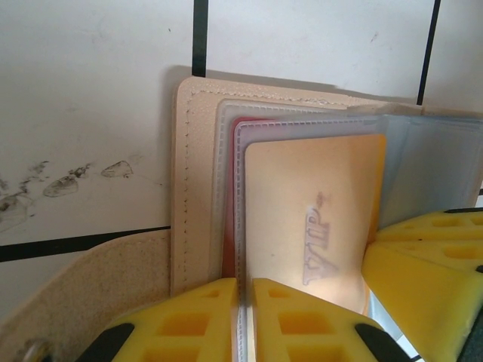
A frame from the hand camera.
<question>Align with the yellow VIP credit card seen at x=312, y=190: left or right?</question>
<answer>right</answer>
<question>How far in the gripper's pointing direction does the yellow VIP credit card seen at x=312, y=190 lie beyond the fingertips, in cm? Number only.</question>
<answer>1.8</answer>
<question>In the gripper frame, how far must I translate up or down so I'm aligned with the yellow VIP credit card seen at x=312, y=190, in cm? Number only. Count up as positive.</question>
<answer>2.7</answer>
